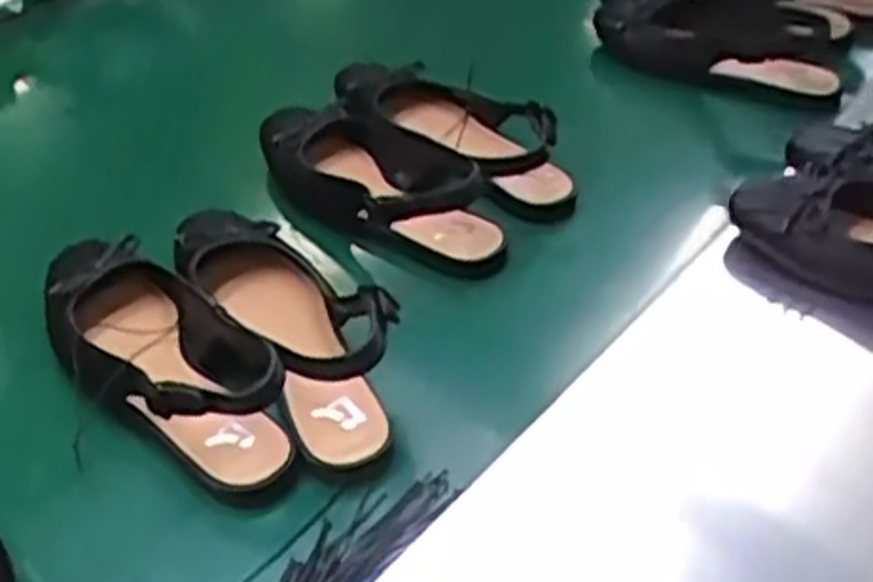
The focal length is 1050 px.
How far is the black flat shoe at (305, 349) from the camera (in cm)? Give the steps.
Opposite edges: (207, 210), (379, 456)
Real span across the view ~ 20.0 cm
Apparent span = sqrt((379 - 207)**2 + (456 - 210)**2) = 300 px
Distance from the camera = focal length * real span / apparent span = 1050 * 20.0 / 300 = 70.0 cm
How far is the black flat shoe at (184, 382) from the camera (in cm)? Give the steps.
Opposite edges: (48, 265), (293, 461)
Real span across the view ~ 20.8 cm
Apparent span = sqrt((293 - 48)**2 + (461 - 265)**2) = 314 px
Distance from the camera = focal length * real span / apparent span = 1050 * 20.8 / 314 = 69.6 cm
